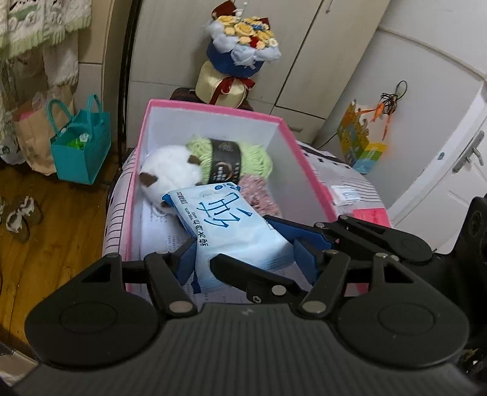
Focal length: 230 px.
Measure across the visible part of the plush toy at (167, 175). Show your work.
Actual span ≈ 7.3 cm
Edges: (147, 198), (190, 151)
Span in pixels = √((190 − 147)² + (198 − 151)²) = 64 px
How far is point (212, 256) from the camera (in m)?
0.134
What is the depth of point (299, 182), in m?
0.295
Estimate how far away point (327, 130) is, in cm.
124.4
